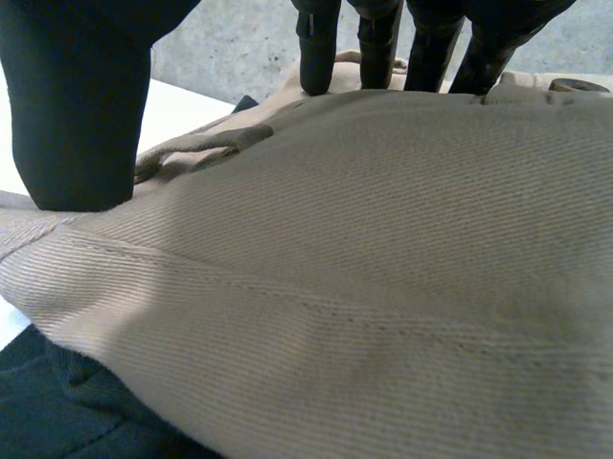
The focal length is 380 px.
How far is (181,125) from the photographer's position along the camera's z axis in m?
0.356

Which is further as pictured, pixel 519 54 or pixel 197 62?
pixel 197 62

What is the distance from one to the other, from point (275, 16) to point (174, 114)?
21.5 centimetres

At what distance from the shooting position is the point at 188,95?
0.537 metres

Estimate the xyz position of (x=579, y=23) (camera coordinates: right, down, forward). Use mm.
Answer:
(286, -210, 386)

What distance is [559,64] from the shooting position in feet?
1.323

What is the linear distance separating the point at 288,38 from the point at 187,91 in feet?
0.568

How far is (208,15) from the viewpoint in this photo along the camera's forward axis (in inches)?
20.89

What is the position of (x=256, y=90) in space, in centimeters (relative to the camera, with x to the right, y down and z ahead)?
(-6.7, -19.5, 54.0)

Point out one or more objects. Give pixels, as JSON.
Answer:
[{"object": "black garment", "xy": [57, 412]}, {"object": "beige cloth", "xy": [364, 269]}]

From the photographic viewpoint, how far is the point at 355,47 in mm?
471

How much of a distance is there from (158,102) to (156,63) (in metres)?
0.204

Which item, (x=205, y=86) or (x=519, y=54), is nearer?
(x=519, y=54)

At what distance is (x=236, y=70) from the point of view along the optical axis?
0.542 m

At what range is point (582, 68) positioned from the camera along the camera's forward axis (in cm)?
39.7

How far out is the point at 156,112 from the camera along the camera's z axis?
15.03 inches

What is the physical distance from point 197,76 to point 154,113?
8.80 inches
